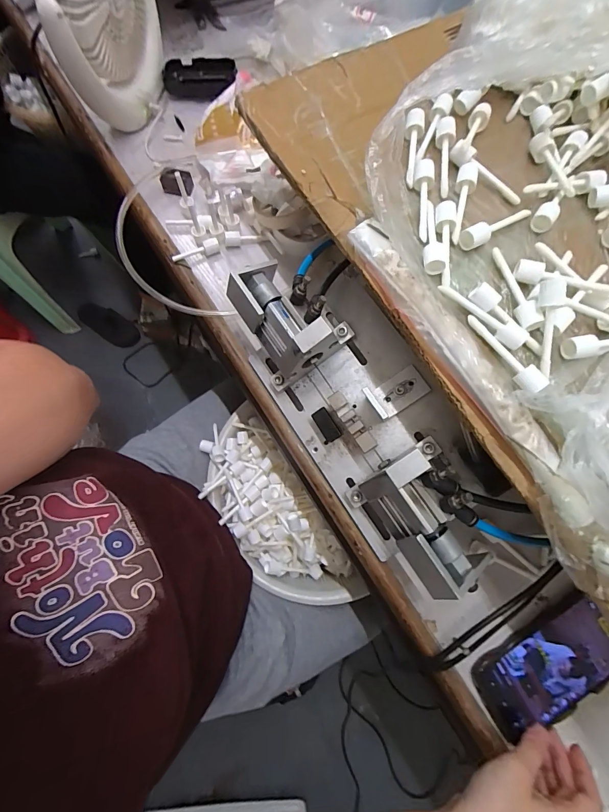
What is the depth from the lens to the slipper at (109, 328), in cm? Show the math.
Edge pixels: (79, 307), (138, 342)
True size across the line of sight: about 23.2 cm
Size in the image = sqrt((138 - 79)^2 + (342 - 307)^2) = 69 px
Focal length: about 360 px
Distance from the camera = focal length * true size / size in the image = 360 * 23.2 / 69 = 121.0 cm
